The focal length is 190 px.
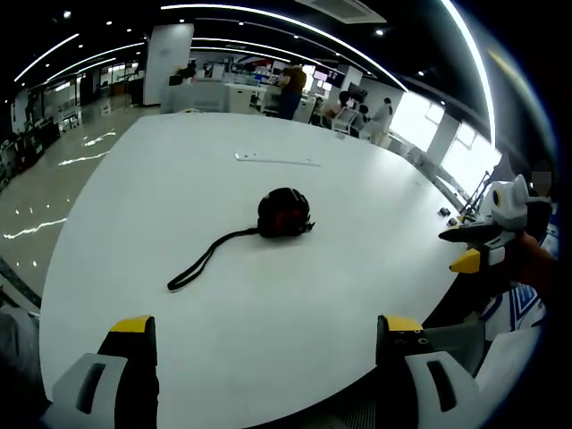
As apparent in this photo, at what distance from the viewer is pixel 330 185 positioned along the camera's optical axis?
0.55m

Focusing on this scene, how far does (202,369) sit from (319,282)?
223mm

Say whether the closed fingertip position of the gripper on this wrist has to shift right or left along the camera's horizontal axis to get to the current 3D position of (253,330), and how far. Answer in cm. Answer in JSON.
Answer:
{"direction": "left", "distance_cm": 2.9}

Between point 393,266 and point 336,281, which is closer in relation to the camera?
point 336,281

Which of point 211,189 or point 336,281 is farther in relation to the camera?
point 211,189

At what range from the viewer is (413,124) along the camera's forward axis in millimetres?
3681

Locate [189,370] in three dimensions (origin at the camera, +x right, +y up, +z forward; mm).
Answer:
(-100, -172, 163)

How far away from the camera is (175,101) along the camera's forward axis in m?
0.80

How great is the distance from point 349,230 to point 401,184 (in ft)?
2.33

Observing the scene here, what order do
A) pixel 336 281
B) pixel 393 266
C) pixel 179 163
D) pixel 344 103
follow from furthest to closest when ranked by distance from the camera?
pixel 344 103 > pixel 179 163 > pixel 393 266 > pixel 336 281

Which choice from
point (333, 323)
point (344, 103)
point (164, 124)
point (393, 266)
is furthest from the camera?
point (344, 103)

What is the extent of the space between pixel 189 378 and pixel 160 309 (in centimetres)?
10.0

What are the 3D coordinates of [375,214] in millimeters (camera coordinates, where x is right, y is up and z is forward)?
(308, 37, 507)

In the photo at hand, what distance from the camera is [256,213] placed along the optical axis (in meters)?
0.38

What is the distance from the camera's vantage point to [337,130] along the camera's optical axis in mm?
3017

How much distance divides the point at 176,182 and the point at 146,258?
210mm

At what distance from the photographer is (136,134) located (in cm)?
54.4

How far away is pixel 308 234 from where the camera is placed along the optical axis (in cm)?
37.3

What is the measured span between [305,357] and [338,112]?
138.87 inches

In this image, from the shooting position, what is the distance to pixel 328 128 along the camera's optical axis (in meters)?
2.99

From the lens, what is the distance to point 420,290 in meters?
0.34

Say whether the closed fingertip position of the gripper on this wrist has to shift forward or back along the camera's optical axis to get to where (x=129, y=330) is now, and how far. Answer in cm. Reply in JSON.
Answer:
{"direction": "back", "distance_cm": 5.0}

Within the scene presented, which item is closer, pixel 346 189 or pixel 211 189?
pixel 211 189

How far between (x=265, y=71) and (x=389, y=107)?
3570mm

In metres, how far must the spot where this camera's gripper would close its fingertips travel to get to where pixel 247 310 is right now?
0.14

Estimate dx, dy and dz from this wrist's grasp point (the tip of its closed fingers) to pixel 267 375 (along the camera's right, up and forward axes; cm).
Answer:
(-1.0, -12.6, 6.6)

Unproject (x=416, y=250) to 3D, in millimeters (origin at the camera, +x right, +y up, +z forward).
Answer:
(425, -70, 441)
